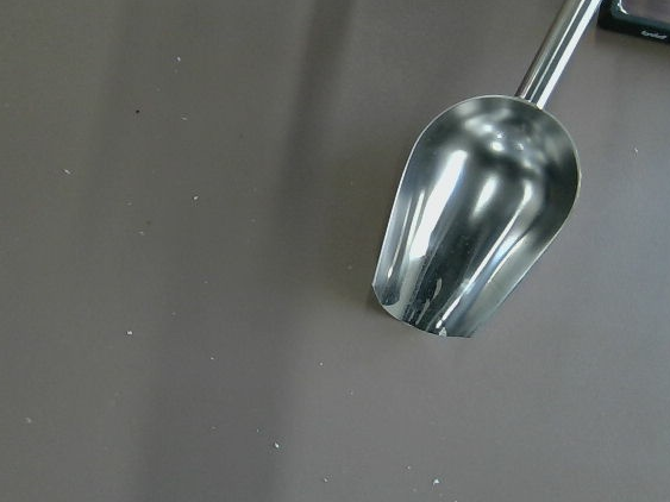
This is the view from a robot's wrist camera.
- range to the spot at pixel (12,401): 352 millimetres.
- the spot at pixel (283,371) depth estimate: 351 millimetres.
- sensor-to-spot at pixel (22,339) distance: 353 millimetres.
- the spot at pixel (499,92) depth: 355 millimetres.
